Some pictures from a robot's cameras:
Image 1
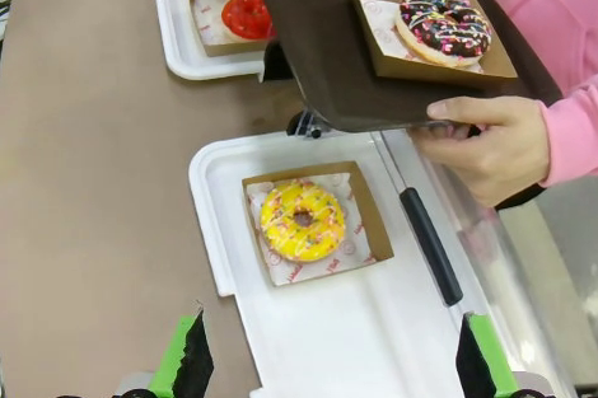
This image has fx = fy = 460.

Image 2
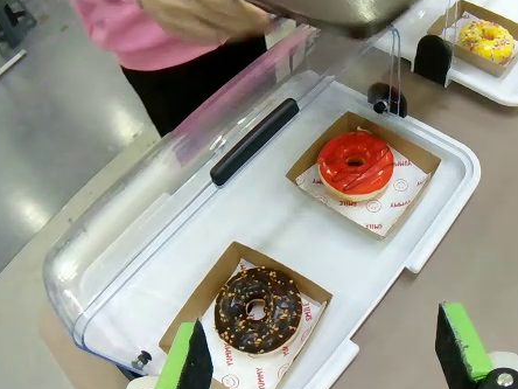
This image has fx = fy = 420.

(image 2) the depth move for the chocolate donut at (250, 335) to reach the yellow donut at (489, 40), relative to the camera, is farther
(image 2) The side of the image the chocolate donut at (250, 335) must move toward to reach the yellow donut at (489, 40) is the right.
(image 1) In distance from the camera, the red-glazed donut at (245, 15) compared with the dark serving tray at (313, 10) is farther.
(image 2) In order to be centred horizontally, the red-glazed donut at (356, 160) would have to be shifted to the left.
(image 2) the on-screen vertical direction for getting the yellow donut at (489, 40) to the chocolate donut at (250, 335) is down
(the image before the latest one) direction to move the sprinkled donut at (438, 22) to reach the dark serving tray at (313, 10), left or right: left
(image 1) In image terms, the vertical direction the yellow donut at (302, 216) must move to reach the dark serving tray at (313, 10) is up.
